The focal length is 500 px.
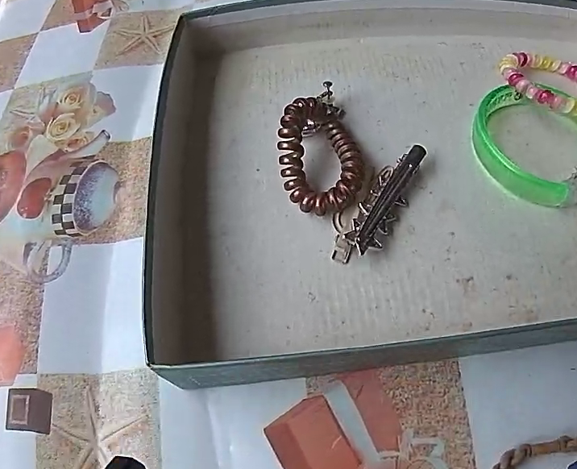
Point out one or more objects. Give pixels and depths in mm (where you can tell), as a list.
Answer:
- brown spiral hair tie [317, 155]
- metal hair clip [380, 207]: 216 mm
- green bangle [536, 144]
- pink-yellow bead bracelet [554, 78]
- shallow grey box [576, 333]

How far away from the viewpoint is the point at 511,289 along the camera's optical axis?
202mm

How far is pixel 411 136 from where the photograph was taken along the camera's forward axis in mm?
247

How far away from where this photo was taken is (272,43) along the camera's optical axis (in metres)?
0.30

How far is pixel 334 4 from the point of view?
274 mm

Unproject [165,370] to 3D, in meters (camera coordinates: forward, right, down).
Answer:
(0.168, -0.044, 0.046)

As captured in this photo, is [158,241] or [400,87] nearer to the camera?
[158,241]

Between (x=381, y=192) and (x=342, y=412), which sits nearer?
(x=342, y=412)

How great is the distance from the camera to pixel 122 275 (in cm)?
23.0

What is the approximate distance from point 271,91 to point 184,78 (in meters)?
0.05

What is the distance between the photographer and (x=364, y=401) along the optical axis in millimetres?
188

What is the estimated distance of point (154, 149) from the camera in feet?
0.72

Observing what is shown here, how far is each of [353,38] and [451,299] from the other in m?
0.18

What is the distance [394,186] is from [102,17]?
0.879ft

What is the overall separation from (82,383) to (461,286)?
0.17m

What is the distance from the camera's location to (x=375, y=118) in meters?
0.26

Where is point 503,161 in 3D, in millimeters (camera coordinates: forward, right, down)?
(215, 98, -37)
